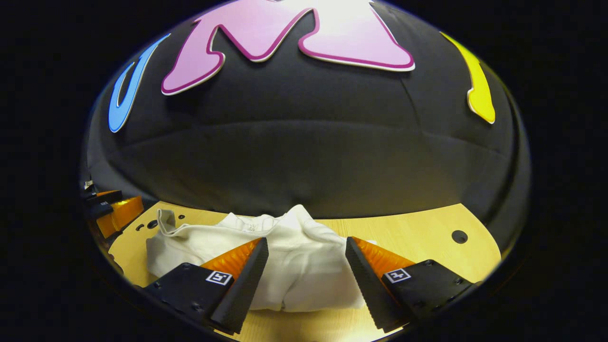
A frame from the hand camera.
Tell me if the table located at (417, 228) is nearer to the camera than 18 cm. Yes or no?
no
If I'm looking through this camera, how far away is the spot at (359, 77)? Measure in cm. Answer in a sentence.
Relative to the camera, the spot at (359, 77) sits at a depth of 14.2 cm.
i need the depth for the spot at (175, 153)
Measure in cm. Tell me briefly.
The spot at (175, 153) sits 22.1 cm from the camera.
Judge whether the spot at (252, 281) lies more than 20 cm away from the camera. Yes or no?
no
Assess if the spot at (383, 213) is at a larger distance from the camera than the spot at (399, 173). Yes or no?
yes
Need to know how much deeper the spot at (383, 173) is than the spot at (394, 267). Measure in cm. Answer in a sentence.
Compared with the spot at (394, 267), the spot at (383, 173) is farther from the lens by 16.4 cm.
